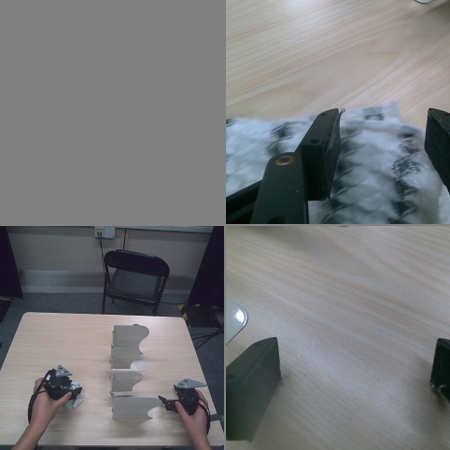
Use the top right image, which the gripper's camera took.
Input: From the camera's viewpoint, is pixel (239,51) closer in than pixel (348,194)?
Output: no
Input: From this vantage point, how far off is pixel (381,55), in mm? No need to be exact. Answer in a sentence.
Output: The depth of pixel (381,55) is 175 millimeters.
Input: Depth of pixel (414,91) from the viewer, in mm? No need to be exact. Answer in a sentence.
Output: Measured from the camera, pixel (414,91) is 159 millimeters away.
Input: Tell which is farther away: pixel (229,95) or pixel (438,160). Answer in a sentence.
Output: Comparing pixel (438,160) and pixel (229,95), the more distant object is pixel (229,95).
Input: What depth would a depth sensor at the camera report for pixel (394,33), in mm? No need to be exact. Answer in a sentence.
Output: Pixel (394,33) has a depth from the camera of 186 millimeters.
